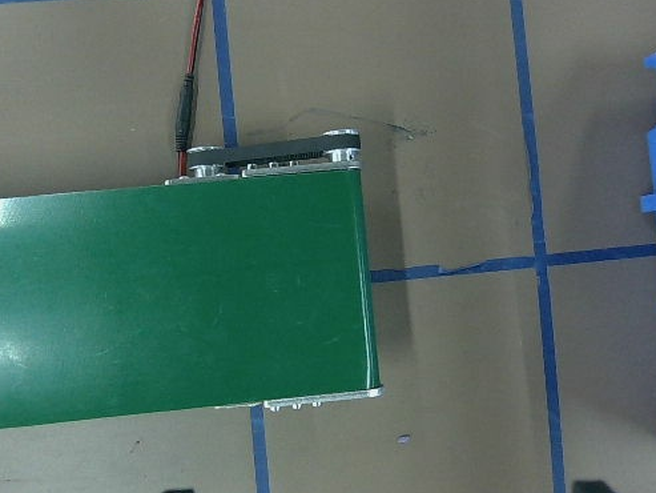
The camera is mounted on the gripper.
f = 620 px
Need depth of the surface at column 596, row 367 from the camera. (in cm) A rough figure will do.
About 49 centimeters.
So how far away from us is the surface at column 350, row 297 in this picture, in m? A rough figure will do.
About 0.41 meters.
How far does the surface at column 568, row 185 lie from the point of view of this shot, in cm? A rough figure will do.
About 49 centimeters.
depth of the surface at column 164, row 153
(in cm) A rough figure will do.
About 47 centimeters.
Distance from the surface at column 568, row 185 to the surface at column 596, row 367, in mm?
About 148 millimeters.
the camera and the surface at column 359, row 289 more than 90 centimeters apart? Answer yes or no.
No.
